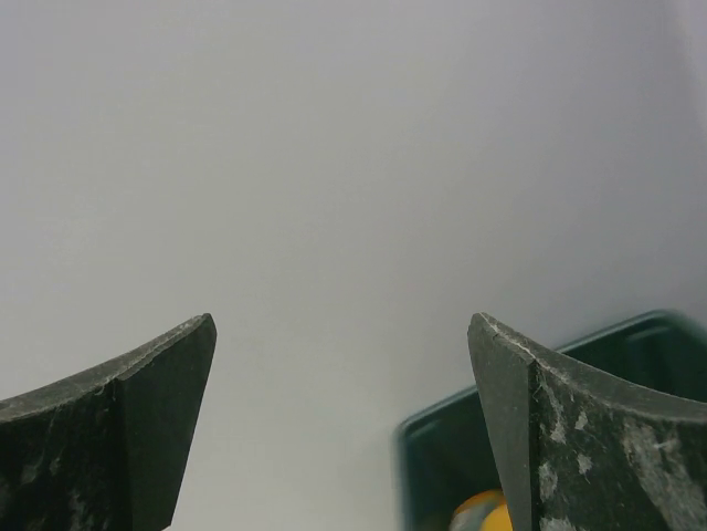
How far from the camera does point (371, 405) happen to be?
477 millimetres

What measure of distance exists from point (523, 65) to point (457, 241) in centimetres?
16.7

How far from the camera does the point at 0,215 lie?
1.285 ft

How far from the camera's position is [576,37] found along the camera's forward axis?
0.373 metres

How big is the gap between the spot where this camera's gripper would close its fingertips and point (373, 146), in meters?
0.279

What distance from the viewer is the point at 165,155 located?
0.385m

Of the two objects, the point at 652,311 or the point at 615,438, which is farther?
the point at 652,311

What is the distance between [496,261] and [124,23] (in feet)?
1.294

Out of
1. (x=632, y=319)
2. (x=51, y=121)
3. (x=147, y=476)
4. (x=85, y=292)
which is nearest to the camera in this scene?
(x=147, y=476)

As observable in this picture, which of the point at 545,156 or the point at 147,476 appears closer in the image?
the point at 147,476

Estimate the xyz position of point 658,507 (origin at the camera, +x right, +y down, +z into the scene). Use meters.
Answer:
(0.043, 0.034, 0.060)

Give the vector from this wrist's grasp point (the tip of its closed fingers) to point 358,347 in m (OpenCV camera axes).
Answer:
(0.007, 0.064, 0.308)

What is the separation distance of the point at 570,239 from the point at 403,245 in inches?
6.65

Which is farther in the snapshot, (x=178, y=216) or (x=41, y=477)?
(x=178, y=216)

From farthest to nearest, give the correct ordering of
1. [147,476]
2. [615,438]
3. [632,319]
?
[632,319], [147,476], [615,438]

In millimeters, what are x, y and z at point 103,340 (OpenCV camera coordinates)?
(-258, 72, 436)

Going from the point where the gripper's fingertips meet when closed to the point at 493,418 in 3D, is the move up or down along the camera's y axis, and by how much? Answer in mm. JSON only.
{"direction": "down", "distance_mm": 24}

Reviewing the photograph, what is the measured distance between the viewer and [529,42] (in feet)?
1.224

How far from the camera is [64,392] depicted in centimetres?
8.5

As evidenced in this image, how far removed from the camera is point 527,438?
99mm

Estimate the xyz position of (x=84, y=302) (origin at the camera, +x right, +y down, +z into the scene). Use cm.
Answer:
(-26.8, 3.3, 42.2)

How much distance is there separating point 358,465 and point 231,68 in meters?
0.433

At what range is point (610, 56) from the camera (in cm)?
37.9

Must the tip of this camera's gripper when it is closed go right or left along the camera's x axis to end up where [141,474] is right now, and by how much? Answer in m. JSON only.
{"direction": "left", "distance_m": 0.044}

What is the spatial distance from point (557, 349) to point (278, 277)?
0.307m

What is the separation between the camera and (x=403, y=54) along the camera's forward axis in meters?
0.371

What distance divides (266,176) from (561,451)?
0.359 meters
